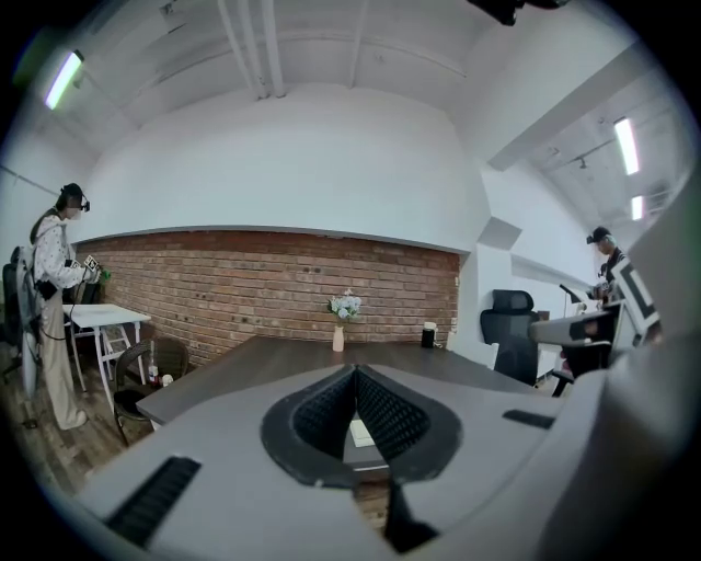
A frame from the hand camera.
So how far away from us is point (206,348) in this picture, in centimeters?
89.0

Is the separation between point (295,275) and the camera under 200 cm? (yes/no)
Yes

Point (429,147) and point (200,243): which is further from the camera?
point (429,147)

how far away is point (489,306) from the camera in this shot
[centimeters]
97.7

